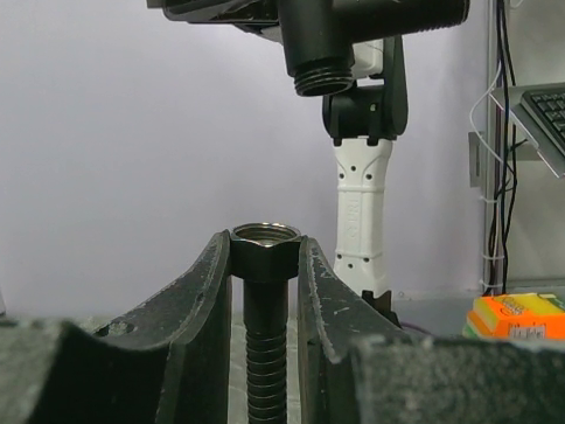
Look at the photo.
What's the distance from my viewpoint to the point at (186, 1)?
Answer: 202 mm.
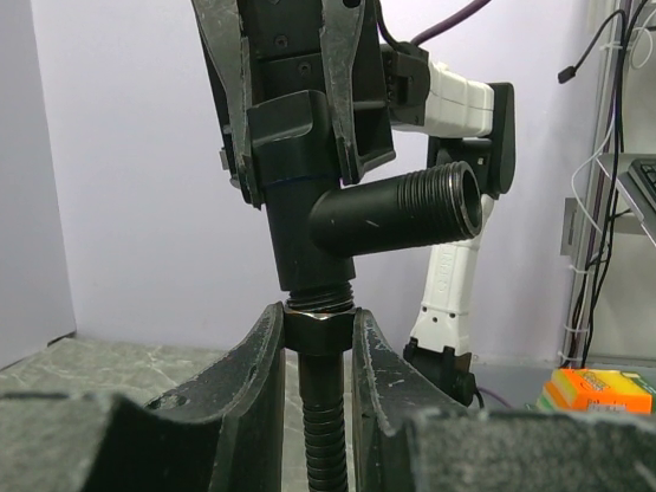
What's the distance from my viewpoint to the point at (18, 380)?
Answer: 799 mm.
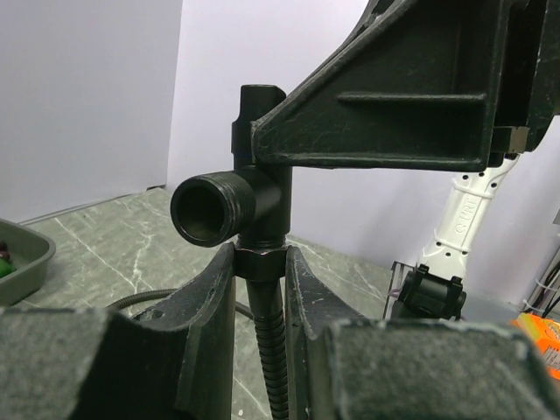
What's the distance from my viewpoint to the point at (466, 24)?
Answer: 115 mm.
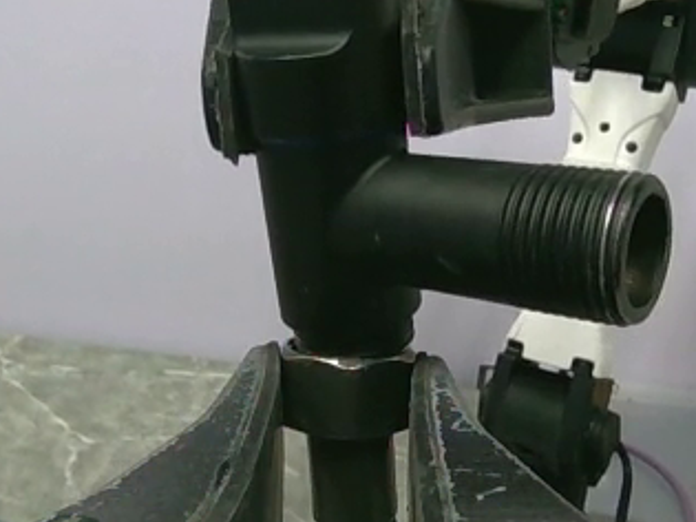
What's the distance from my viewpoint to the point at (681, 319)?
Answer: 852 mm.
